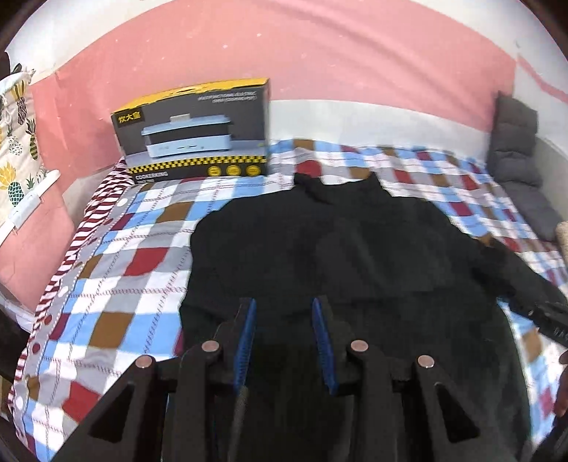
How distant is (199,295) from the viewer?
270 millimetres

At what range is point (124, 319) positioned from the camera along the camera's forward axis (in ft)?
0.882

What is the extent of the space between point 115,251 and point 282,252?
35.1cm

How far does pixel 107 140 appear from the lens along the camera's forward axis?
0.673 meters

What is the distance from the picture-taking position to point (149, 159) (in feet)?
1.771

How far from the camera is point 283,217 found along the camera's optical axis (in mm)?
397

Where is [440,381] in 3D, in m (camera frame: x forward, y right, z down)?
(0.048, 0.052, 0.048)

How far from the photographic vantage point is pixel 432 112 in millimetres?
628

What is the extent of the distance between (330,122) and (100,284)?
78.1 cm

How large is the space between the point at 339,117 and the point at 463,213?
0.497m

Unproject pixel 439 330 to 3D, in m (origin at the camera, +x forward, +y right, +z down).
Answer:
(0.228, 0.210, 0.130)

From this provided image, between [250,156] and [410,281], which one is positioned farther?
[250,156]

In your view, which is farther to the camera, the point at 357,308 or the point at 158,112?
the point at 158,112

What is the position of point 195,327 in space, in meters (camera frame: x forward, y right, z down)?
(0.245, -0.109, 0.117)

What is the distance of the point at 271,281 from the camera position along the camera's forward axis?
292 mm

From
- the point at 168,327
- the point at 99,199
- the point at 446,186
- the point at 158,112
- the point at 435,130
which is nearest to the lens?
the point at 168,327

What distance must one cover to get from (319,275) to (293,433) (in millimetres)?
201

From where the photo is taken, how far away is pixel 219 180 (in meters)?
0.550

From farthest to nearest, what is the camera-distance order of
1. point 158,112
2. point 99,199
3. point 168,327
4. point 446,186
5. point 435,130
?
point 435,130 > point 446,186 > point 99,199 > point 158,112 > point 168,327

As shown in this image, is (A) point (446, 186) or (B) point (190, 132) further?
(A) point (446, 186)

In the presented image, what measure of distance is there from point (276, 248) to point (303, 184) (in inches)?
7.04

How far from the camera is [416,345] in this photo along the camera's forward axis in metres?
0.217

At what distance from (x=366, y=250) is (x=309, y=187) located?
18.6 centimetres
